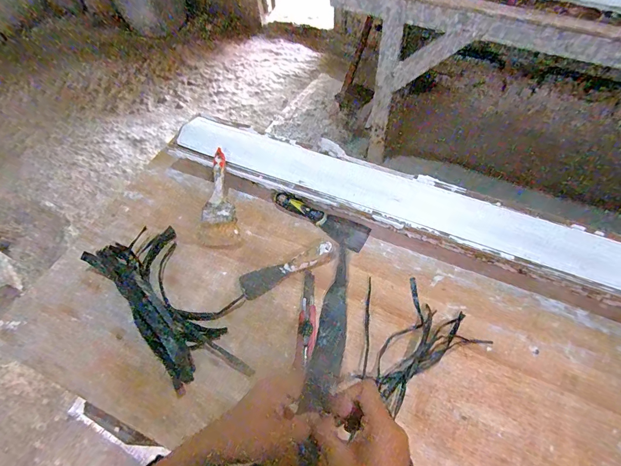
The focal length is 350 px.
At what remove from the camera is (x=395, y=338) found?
21.27 inches

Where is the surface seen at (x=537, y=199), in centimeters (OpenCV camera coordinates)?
(95.2, -14.0, 144.8)

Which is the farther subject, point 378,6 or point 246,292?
point 378,6

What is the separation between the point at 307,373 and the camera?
333mm

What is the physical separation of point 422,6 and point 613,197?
93.1cm

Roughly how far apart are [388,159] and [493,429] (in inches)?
57.48

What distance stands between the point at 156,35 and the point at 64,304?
2.16 metres

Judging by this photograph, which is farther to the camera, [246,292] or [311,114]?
[311,114]

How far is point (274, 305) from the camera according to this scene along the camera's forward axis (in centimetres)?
56.9

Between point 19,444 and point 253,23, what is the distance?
250.3cm

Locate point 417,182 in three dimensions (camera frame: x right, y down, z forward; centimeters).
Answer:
(20.3, -9.5, 65.6)

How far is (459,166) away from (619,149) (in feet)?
1.93

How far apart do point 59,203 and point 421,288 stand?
1.83 metres

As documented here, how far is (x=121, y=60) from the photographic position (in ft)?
7.07

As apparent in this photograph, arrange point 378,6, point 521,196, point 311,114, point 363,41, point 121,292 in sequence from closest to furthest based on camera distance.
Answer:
1. point 121,292
2. point 378,6
3. point 521,196
4. point 363,41
5. point 311,114

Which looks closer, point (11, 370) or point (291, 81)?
point (11, 370)

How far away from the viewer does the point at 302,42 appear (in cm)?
230.0

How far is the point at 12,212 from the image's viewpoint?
1.58 m

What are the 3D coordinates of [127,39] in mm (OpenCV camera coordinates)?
(-1168, -1237, 2203)

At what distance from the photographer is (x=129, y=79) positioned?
2.12 m

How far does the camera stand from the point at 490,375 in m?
0.51

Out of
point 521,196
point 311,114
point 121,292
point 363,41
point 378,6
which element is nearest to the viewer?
point 121,292

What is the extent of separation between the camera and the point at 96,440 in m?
1.22
